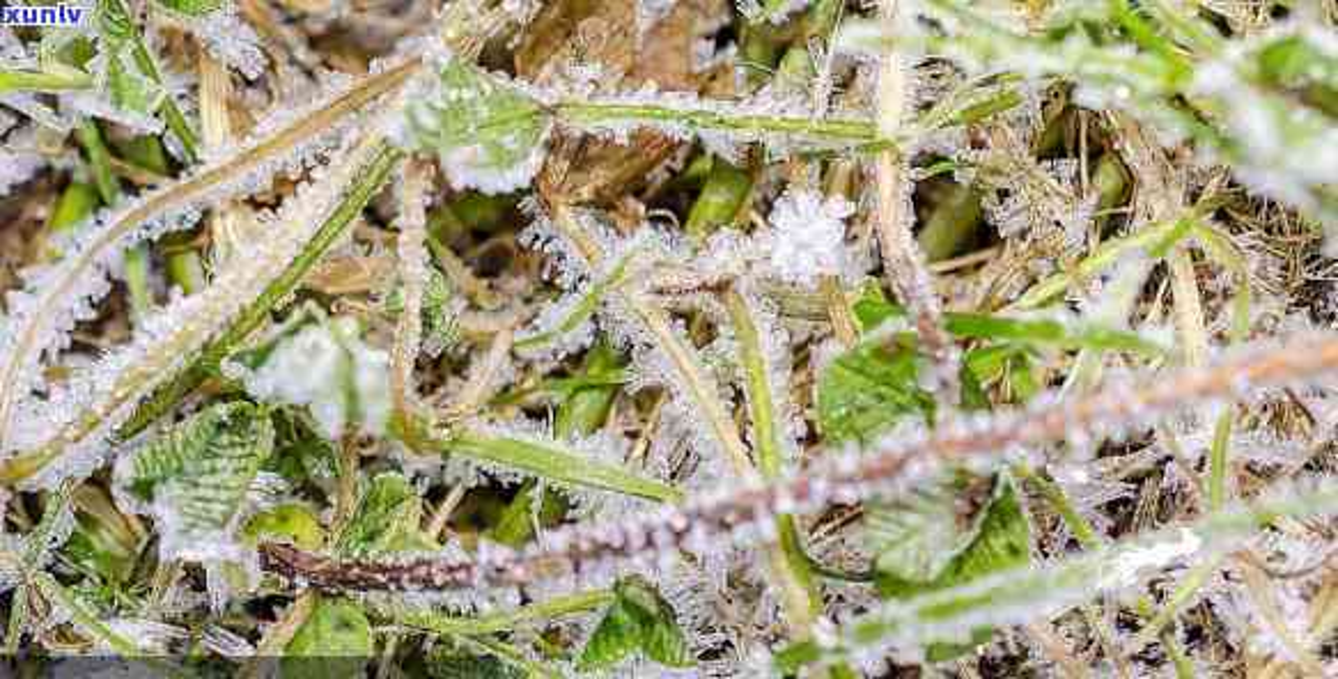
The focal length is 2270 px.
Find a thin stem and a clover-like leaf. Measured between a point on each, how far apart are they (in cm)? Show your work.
Thin stem: pixel (772, 469), depth ≈ 19.2 cm
Clover-like leaf: pixel (198, 480), depth ≈ 19.3 cm
Offset in the image plane ≈ 4.9 cm
Depth offset = 19.3 - 19.2 = 0.1 cm
Distance = √(offset in the image plane² + depth offset²) = √(4.9² + 0.1²) = 4.9 cm
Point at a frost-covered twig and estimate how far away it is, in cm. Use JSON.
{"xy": [409, 283], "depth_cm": 19.7}
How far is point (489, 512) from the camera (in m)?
0.223
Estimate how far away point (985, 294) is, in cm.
21.3
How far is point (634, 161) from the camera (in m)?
0.221
